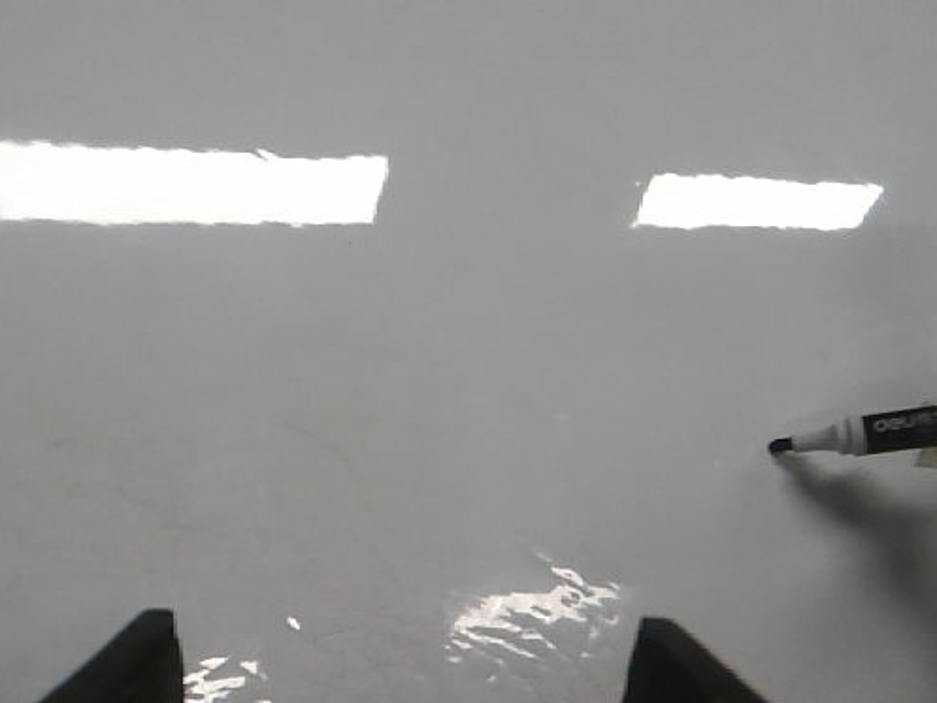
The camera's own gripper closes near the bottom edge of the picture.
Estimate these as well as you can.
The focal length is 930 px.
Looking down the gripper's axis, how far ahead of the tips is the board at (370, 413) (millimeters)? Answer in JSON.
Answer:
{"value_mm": 142}
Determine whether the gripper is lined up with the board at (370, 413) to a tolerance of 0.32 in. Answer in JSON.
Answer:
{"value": false}
